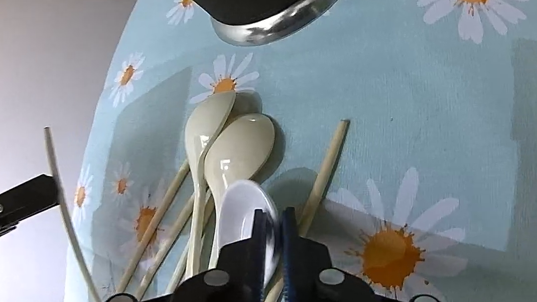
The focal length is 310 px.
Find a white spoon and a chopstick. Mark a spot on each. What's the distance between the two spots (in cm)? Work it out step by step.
White spoon: pixel (239, 151), depth: about 14.4 cm
Chopstick: pixel (320, 187), depth: about 13.2 cm
Difference in the image plane: about 3.9 cm
Depth difference = 14.4 - 13.2 = 1.2 cm
Straight-line distance = sqrt(difference in the image plane^2 + depth difference^2) = sqrt(3.9^2 + 1.2^2) = 4.1 cm
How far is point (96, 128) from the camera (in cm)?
28.7
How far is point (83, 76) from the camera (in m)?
1.22
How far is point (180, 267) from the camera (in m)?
0.16
